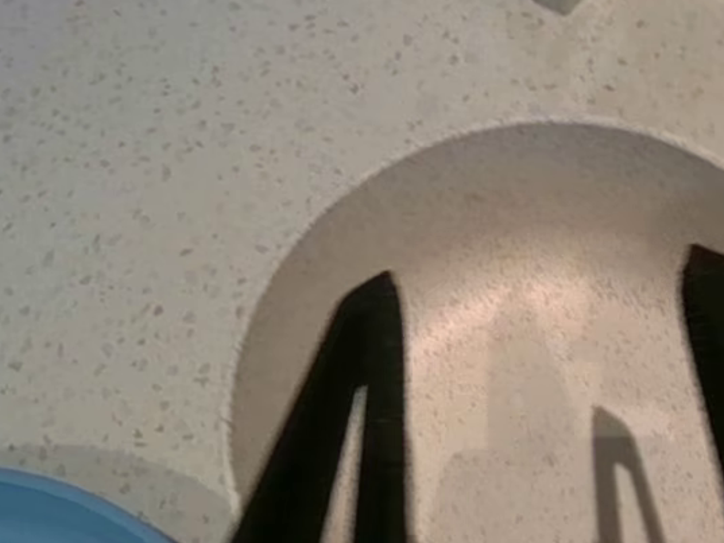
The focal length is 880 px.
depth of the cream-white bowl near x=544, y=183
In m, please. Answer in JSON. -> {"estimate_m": 0.20}
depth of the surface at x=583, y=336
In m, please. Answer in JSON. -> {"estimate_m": 0.21}
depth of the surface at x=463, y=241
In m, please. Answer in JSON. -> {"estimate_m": 0.21}
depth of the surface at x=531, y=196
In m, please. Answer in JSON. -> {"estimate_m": 0.20}
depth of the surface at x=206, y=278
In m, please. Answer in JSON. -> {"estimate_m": 0.25}
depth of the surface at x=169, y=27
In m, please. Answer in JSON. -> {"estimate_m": 0.30}
